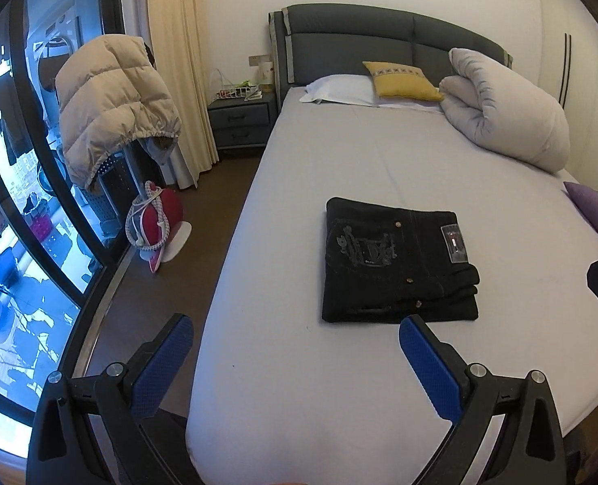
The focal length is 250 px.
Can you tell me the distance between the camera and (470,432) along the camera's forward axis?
37 millimetres

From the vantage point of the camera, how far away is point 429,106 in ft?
4.135

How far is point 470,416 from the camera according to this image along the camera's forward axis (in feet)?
0.138

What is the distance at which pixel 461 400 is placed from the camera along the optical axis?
2.04 inches
